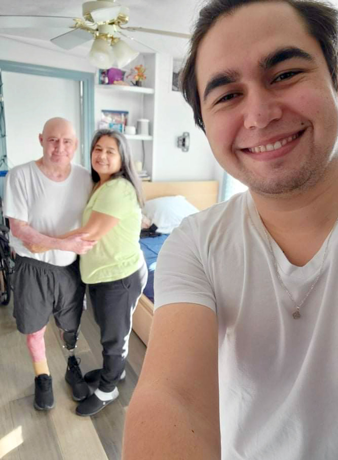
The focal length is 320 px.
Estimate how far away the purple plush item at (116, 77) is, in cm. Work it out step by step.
Edges: (106, 74), (125, 74)
True size ≈ 19.0 cm
Size in the image = 125 − 106 = 19 px
Depth = focal length × true size / size in the image = 320 × 19.0 / 19 = 320.0 cm
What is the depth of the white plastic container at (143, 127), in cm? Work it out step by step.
Edges: (143, 118), (143, 135)
True size ≈ 19.8 cm
Size in the image = 135 − 118 = 17 px
Depth = focal length × true size / size in the image = 320 × 19.8 / 17 = 372.7 cm
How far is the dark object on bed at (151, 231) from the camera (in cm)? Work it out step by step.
Edges: (140, 234), (161, 234)
True size ≈ 22.3 cm
Size in the image = 161 − 140 = 21 px
Depth = focal length × true size / size in the image = 320 × 22.3 / 21 = 339.8 cm
